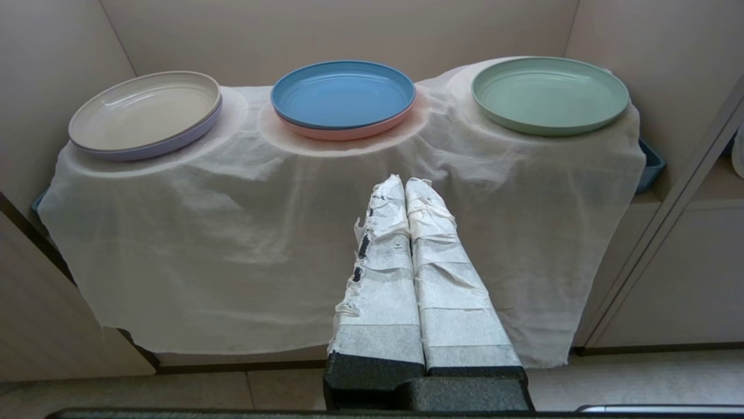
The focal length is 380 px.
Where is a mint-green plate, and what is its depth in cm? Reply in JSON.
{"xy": [546, 96], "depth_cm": 52.3}
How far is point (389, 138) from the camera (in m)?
0.459
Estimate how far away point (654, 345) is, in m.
0.707
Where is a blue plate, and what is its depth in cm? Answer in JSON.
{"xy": [337, 95], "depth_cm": 54.0}
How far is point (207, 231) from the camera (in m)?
0.436
